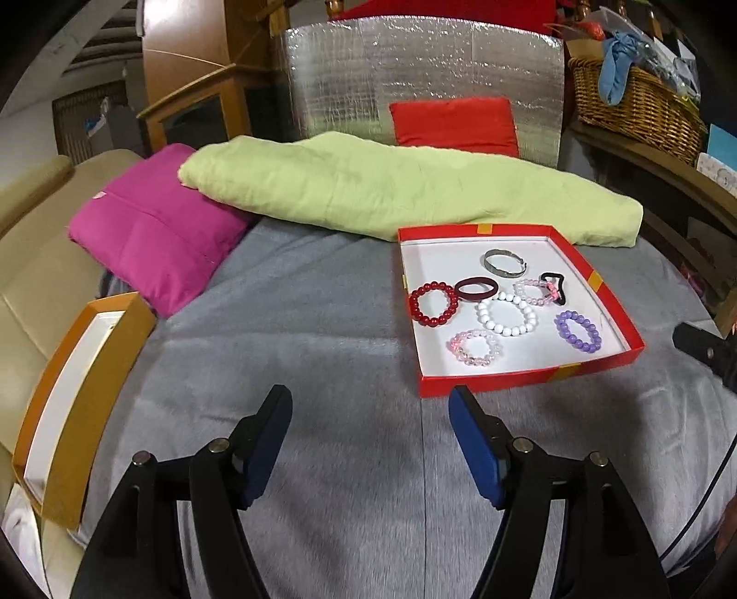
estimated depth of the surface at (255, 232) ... 47.1 centimetres
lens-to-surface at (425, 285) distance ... 33.2 centimetres
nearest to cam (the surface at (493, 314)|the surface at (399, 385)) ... the surface at (399, 385)
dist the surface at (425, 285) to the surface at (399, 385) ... 13.5 centimetres
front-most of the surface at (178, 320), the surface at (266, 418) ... the surface at (266, 418)
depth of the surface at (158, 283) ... 35.0 centimetres
